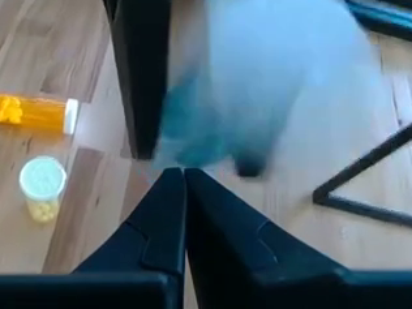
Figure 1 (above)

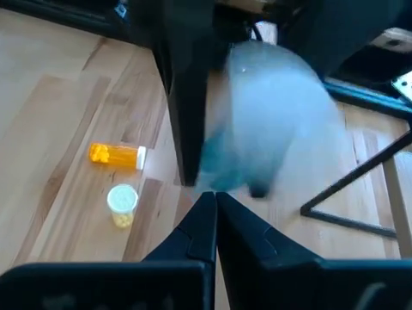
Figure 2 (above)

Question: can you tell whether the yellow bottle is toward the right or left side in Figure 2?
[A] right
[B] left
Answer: [B] left

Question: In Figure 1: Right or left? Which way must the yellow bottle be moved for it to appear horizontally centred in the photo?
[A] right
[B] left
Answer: [A] right

